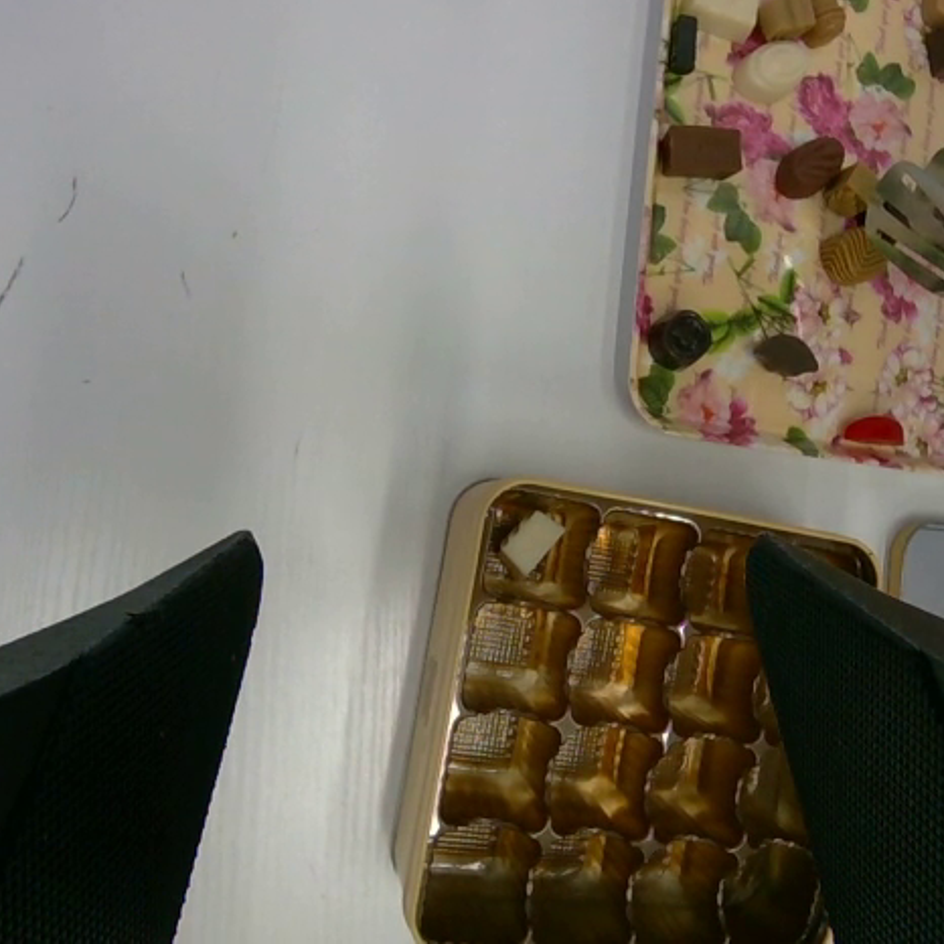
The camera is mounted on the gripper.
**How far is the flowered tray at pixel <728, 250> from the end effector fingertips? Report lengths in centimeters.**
roughly 28.4cm

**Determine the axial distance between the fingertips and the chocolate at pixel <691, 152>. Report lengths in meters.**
About 0.263m along the axis.

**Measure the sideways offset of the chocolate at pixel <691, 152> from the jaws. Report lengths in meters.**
Maybe 0.085m right.

